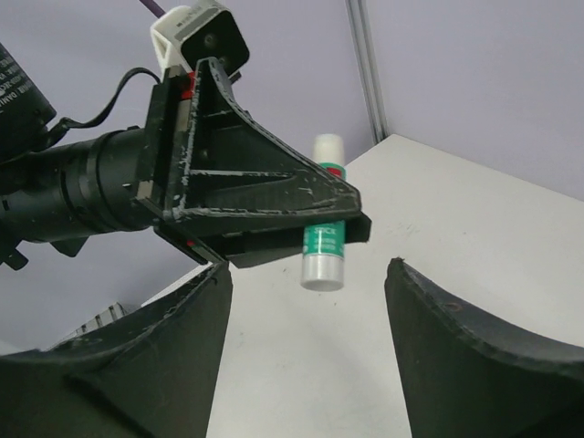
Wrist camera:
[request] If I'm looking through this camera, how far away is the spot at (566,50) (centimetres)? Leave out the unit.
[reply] 53.0
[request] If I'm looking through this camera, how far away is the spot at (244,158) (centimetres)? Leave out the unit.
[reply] 19.9
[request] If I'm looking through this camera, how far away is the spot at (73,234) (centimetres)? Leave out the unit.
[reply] 23.9
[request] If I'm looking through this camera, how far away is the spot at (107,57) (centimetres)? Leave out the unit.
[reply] 63.0
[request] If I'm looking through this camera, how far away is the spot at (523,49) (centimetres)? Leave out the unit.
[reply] 57.9
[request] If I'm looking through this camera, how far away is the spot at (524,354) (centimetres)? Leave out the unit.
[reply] 6.2
